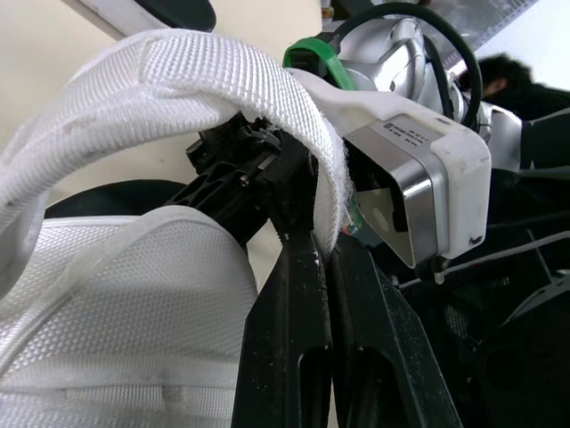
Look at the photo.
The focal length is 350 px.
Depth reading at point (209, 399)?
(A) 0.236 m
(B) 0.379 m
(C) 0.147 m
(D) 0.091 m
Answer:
(D)
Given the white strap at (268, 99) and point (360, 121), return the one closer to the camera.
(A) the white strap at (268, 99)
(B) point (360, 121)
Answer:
(A)
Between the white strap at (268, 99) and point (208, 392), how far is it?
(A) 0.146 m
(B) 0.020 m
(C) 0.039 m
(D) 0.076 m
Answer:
(D)
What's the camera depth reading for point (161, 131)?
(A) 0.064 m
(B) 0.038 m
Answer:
(A)
